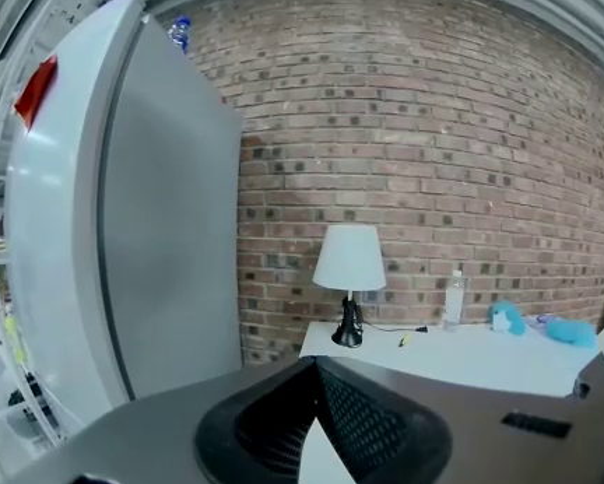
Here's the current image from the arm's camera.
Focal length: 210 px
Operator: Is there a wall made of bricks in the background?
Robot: Yes, there is a brick wall in the background.
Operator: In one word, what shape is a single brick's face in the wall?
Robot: Rectangular
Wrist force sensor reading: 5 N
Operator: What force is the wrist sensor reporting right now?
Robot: 5 N
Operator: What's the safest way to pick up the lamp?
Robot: Hold it by its sturdy dark base rather than the shade, and mind the cord.
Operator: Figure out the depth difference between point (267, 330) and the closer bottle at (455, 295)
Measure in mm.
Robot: 183
